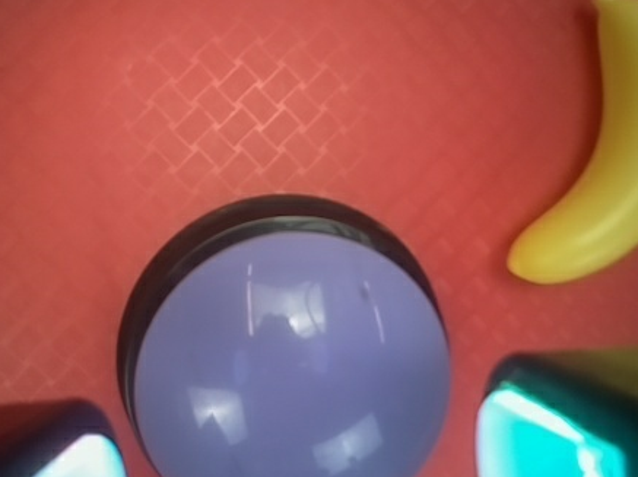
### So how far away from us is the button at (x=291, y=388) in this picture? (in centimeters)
It's about 10.4 cm away.

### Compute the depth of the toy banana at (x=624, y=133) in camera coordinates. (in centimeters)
Roughly 13.5 cm from the viewpoint.

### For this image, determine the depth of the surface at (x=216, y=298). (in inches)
Maybe 4.0 in.

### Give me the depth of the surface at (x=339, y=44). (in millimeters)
Estimated at 139 mm.

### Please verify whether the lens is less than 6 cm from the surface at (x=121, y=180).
no

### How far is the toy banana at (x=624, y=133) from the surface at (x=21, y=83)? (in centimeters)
About 16.8 cm apart.

